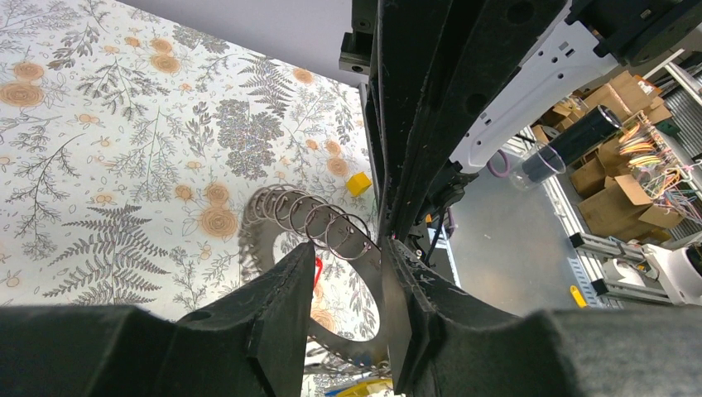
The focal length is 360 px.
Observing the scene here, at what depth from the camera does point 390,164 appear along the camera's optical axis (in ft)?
0.476

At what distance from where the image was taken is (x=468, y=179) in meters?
0.484

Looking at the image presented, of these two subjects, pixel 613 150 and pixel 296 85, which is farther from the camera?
pixel 613 150

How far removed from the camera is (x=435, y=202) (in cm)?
50.8

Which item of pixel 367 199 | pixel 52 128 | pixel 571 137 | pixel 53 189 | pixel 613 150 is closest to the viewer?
pixel 53 189

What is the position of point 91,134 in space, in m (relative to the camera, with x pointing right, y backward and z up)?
(-0.309, -0.417, 0.080)

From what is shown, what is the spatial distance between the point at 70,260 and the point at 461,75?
0.390 metres

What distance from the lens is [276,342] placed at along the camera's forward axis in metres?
0.076

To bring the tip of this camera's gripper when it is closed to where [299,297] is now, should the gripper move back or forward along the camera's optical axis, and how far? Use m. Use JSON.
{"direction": "back", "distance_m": 0.045}

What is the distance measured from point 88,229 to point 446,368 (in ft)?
1.372

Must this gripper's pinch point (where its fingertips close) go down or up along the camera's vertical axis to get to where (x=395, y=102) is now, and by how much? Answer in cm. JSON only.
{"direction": "up", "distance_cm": 5.5}

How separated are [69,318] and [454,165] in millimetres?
462

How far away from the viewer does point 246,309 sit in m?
0.075

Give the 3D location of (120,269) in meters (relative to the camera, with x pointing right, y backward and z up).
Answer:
(-0.233, -0.354, -0.067)

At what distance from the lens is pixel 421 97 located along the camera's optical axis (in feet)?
0.419

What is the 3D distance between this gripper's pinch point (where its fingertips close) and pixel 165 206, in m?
0.339

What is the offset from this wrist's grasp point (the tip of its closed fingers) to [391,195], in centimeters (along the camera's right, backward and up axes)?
(1.9, -0.4, 2.2)

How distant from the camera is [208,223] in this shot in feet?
1.392

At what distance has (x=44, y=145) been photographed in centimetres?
38.5

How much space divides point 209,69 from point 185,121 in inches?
4.93

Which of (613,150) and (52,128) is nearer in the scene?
(52,128)

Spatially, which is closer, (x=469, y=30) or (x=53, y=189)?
(x=469, y=30)

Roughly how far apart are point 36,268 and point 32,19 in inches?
14.14

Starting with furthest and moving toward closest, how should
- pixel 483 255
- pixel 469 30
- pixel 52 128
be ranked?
1. pixel 483 255
2. pixel 52 128
3. pixel 469 30

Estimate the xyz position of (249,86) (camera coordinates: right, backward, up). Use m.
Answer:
(-0.171, -0.590, 0.193)

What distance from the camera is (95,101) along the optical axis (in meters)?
0.443

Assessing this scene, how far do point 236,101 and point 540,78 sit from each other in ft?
1.395
